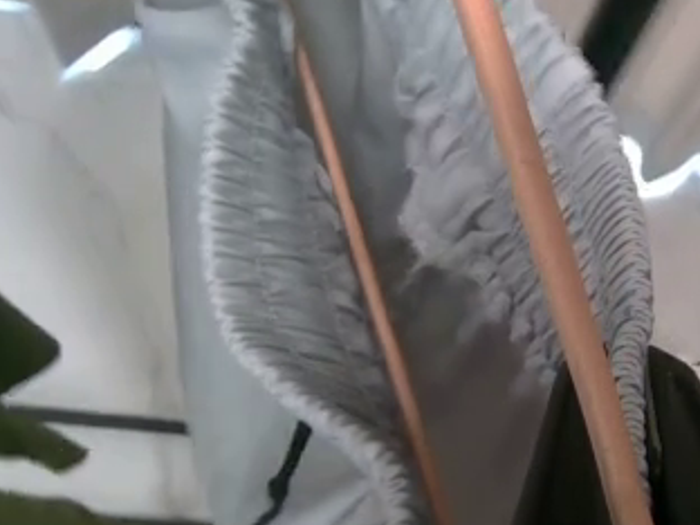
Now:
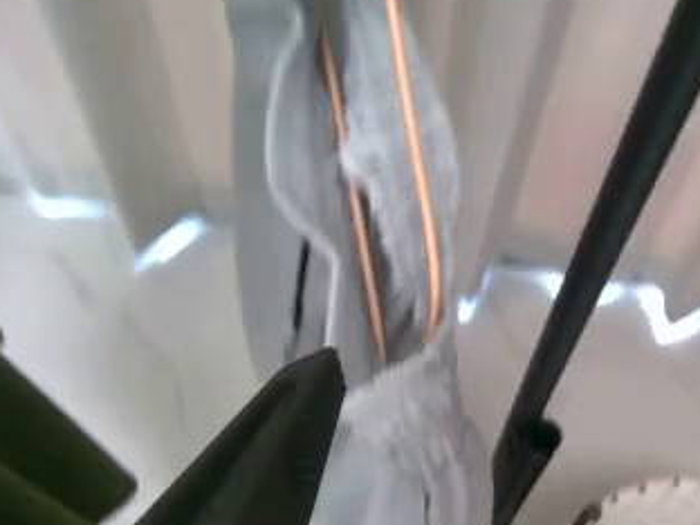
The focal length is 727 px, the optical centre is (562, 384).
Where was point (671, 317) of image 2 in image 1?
[647, 176]
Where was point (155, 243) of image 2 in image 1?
[84, 56]
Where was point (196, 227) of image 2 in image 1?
[128, 39]
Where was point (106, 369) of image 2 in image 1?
[36, 196]
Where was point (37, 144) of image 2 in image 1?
out of view
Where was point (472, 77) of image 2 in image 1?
out of view
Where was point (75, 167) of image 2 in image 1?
out of view
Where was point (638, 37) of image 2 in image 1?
out of view
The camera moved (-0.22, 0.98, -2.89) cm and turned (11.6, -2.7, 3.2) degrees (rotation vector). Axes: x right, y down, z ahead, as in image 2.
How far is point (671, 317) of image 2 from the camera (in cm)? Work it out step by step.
Match in image 1: (647, 176)
Lens distortion: small
Corrected for the turn = (647, 176) rotated by (-11.6, 2.7, -3.2) degrees = (671, 322)
Parallax in y = 322 − 317 = 5 px, too small to triangulate
Depth by eye ≈ 152.2 cm
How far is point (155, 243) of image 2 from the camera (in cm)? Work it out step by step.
Match in image 1: (84, 56)
Lens distortion: too large to triangulate
Depth by eye ≈ 131.2 cm
